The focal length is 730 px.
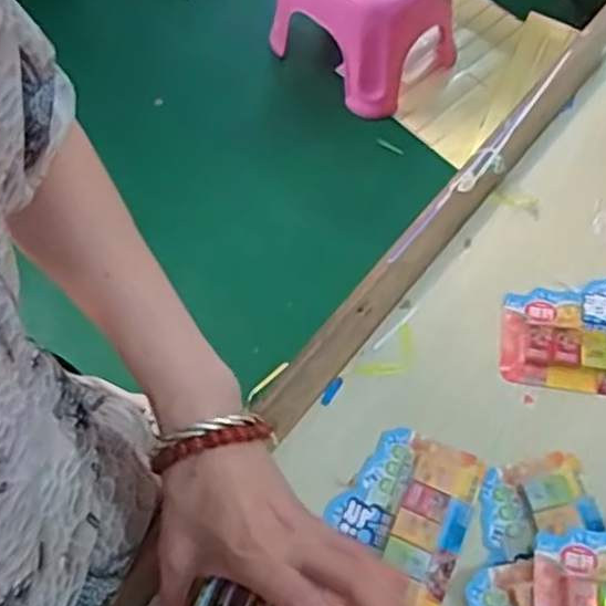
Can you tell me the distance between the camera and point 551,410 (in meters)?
0.458

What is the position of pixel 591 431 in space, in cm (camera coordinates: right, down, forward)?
(17.7, 7.9, 45.0)

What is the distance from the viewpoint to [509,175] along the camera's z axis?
0.525m

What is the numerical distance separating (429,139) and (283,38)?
1.109 feet

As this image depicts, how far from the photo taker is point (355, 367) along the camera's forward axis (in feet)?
1.555

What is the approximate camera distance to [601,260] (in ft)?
1.651

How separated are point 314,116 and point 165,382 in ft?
3.674

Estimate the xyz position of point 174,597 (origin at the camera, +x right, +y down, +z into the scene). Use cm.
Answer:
(-6.5, 14.8, 37.3)

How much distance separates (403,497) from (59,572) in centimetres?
19.3

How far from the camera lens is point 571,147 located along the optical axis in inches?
21.29

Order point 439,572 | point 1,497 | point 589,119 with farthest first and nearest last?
point 589,119
point 439,572
point 1,497

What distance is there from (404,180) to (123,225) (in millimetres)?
951

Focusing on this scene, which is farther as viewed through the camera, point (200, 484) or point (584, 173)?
point (584, 173)

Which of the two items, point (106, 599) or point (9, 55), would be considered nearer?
point (9, 55)

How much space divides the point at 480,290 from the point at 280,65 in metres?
1.110

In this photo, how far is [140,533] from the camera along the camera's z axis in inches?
16.37

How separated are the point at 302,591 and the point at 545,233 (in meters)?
0.304

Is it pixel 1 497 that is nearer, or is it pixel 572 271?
pixel 1 497

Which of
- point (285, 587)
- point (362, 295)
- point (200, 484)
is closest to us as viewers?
point (285, 587)

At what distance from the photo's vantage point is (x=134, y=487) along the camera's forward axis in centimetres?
42.1

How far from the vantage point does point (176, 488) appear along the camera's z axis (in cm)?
37.6

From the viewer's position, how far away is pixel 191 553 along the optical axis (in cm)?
36.6

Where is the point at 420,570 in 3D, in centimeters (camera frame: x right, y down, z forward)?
(6.7, 15.0, 41.5)
